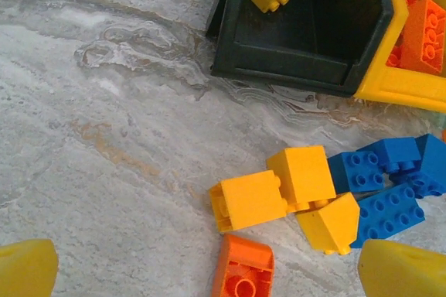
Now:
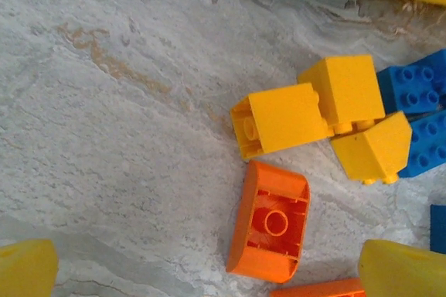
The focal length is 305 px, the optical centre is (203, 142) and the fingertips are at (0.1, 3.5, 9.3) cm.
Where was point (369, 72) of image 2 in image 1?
[321, 160]
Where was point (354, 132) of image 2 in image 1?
[312, 209]
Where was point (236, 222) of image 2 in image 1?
[213, 289]
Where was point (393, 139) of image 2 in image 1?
[342, 217]
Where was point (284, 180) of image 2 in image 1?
[252, 252]
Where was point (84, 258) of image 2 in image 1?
out of view
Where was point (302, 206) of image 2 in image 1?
[268, 275]
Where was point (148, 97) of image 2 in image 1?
[140, 179]
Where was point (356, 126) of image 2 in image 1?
[314, 204]
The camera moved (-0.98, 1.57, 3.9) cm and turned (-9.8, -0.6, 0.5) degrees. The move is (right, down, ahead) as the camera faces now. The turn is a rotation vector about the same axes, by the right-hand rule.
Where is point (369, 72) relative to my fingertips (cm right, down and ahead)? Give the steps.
Match in image 1: (321, 160)
Lens distortion: small
Corrected for the turn = (321, 160) rotated by (9.8, 0.6, -0.5) degrees = (325, 107)
Disparity in x = 325 − 369 = -44 px
Pixels from centre = 325 − 203 = 122 px
Depth = (focal length × move right − pixels from centre × move ahead) ÷ disparity = (305 × (-0.98) − 122 × 3.9) ÷ (-44) = (-298.9 − 475.8) ÷ (-44) = -774.7 ÷ (-44) = 17.6 cm
Right of the camera ≈ 9.8 cm
Down from the camera ≈ -4.1 cm
From the fingertips = (right, down, depth) − fingertips = (9.8, -4.1, 17.6) − (0.1, 3.5, 9.3) = (9.7, -7.6, 8.3) cm
Between the fingers? no
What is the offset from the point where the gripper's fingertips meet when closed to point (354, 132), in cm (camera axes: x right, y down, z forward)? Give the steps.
Match in image 1: (312, 209)
Lens distortion: small
Corrected for the turn = (312, 209) rotated by (9.8, 0.6, -0.5) degrees = (314, 155)
Disparity in x = 314 − 354 = -40 px
Pixels from centre = 314 − 203 = 111 px
Depth = (focal length × move right − pixels from centre × move ahead) ÷ disparity = (305 × (-0.98) − 111 × 3.9) ÷ (-40) = (-298.9 − 432.9) ÷ (-40) = -731.8 ÷ (-40) = 18.3 cm
Right of the camera = (x − centre x) × depth ÷ focal length = (354 − 203) × 18.3 ÷ 305 = 9.1 cm
Down from the camera = (y − centre y) × depth ÷ focal length = (132 − 142) × 18.3 ÷ 305 = -0.6 cm
From the fingertips = (right, down, depth) − fingertips = (9.1, -0.6, 18.3) − (0.1, 3.5, 9.3) = (9.0, -4.1, 9.0) cm
Between the fingers? no
